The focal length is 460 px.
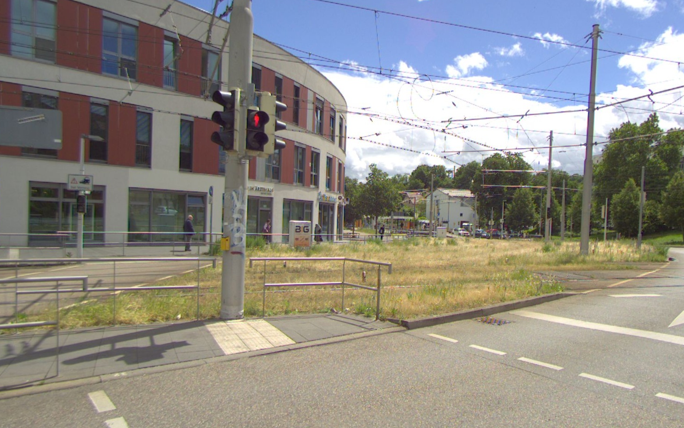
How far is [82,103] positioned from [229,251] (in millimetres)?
18295

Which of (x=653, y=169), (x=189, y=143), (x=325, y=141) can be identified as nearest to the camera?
(x=189, y=143)

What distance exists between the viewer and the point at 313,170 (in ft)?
118

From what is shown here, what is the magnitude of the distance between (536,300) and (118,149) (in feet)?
66.7

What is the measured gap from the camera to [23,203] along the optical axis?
65.2 ft

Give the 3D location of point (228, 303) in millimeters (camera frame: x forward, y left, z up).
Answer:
(7044, 1752, -1327)

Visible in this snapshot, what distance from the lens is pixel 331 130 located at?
129 feet

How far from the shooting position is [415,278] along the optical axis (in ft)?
39.0

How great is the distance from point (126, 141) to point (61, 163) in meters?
3.01

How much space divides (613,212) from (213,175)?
64.1 metres

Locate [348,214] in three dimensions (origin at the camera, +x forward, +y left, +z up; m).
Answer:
(60.53, -0.89, -0.07)

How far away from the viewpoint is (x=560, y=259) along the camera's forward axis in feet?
58.5

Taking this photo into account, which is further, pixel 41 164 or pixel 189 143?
pixel 189 143

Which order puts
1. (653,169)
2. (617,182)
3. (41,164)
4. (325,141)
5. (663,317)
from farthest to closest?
1. (617,182)
2. (653,169)
3. (325,141)
4. (41,164)
5. (663,317)

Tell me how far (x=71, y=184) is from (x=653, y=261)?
2193cm

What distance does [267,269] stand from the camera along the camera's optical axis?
13.3 metres

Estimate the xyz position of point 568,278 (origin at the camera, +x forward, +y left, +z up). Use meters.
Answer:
(12.39, -6.20, -1.71)

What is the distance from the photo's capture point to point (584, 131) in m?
21.3

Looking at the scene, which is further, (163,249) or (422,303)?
(163,249)

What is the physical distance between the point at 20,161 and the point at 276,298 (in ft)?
56.5

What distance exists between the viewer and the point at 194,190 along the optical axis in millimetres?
25316

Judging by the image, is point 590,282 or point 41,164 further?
point 41,164

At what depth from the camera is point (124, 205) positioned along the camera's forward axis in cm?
2251
